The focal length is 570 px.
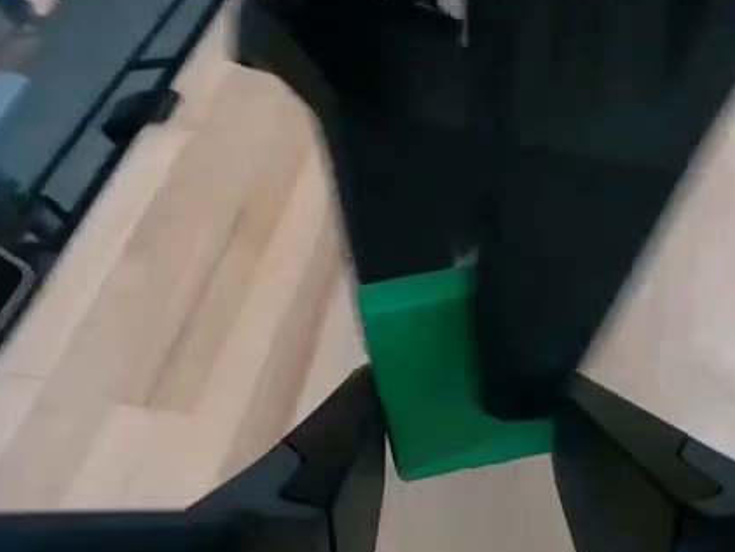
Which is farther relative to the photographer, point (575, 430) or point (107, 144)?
point (107, 144)

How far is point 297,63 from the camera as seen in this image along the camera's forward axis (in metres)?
0.117

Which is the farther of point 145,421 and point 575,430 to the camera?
point 145,421

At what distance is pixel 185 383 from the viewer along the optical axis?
9.89 inches

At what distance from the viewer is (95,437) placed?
9.91 inches

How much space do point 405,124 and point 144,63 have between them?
2496 millimetres

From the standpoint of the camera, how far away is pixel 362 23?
0.378 ft

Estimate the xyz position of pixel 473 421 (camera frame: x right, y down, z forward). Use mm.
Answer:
(18, 25, 94)

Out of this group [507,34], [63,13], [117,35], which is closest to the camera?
[507,34]

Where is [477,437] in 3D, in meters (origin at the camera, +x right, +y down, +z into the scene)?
(0.019, 0.028, 0.096)

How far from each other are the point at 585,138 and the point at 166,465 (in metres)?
0.217

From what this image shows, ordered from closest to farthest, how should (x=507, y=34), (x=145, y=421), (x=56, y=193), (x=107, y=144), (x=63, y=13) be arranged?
(x=507, y=34)
(x=145, y=421)
(x=56, y=193)
(x=107, y=144)
(x=63, y=13)

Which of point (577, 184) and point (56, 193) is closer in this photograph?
point (577, 184)

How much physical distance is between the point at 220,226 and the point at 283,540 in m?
0.269

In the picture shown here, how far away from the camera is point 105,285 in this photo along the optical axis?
0.308 meters

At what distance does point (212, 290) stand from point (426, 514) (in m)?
0.151

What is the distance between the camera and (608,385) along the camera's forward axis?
187 millimetres

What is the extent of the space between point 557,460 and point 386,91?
0.077 meters

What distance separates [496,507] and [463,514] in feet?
0.037

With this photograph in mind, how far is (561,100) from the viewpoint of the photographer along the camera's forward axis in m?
0.063

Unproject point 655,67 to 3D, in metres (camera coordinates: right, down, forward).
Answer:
(0.034, -0.025, 0.065)

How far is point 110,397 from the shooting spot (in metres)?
0.262

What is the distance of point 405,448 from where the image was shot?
3.79 inches
